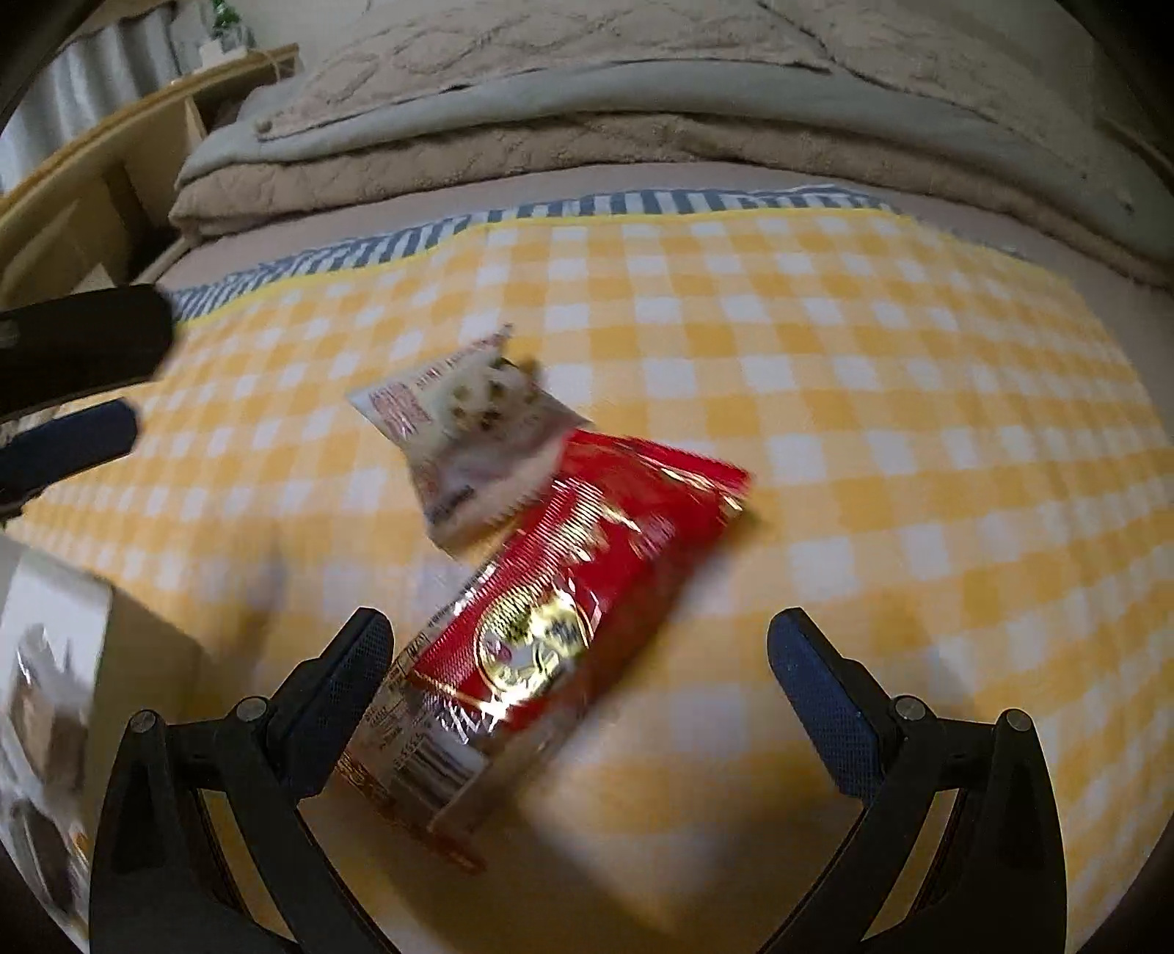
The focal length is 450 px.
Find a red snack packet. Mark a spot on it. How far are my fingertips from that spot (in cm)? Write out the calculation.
Where the fingertips would meet: at (578, 604), depth ≈ 12.9 cm
Red snack packet: at (544, 627), depth ≈ 10.3 cm
Forward = object depth - fingertip depth = 10.3 - 12.9 = -2.6 cm
Right of the fingertips ≈ -0.8 cm
Down from the fingertips ≈ -0.2 cm
Straight-line distance = √(forward² + right² + down²) = √((-2.6)² + (-0.8)² + (-0.2)²) = 2.7 cm
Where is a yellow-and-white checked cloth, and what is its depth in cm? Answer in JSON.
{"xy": [955, 452], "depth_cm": 12.8}
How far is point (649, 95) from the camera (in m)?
0.317
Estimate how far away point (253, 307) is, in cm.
25.0
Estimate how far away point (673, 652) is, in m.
0.112
